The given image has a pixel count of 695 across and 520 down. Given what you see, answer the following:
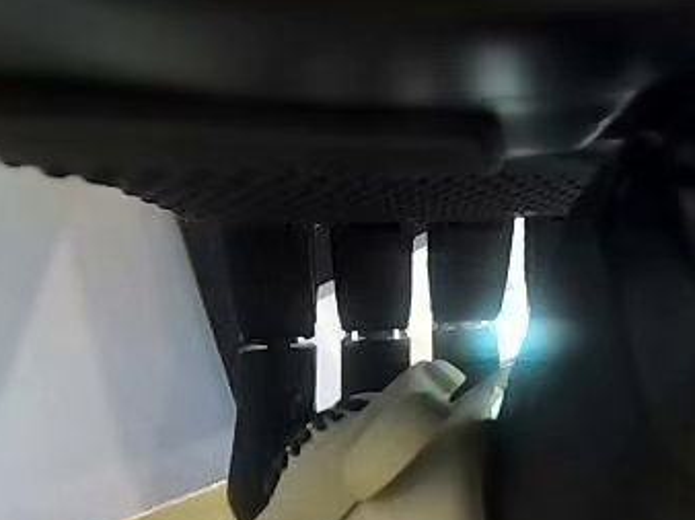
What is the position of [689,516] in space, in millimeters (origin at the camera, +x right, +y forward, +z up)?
(31, 52, -24)

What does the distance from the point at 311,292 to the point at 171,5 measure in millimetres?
88

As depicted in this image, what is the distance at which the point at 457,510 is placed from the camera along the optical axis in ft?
0.251

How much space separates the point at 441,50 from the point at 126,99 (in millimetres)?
28

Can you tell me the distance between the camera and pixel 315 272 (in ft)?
0.440

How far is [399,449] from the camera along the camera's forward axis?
0.282ft

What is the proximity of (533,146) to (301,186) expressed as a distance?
0.096ft

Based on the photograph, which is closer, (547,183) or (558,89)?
(558,89)

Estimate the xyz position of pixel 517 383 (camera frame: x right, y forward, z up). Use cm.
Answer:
(2.0, 7.1, -1.5)

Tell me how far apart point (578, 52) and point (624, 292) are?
0.072 ft

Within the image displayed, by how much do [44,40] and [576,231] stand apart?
5.1cm

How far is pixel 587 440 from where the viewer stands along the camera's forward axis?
5.9 centimetres

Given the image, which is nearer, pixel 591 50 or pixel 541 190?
pixel 591 50

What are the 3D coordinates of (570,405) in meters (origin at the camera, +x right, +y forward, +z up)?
(0.023, 0.061, -0.015)

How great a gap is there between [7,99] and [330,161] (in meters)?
0.028

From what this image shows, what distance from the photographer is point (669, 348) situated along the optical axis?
0.167 ft

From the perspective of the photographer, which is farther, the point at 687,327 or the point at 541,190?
the point at 541,190

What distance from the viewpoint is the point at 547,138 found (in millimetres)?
60

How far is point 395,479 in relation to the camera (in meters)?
0.085

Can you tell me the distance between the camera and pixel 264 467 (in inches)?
5.08

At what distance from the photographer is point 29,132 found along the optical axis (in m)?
0.062
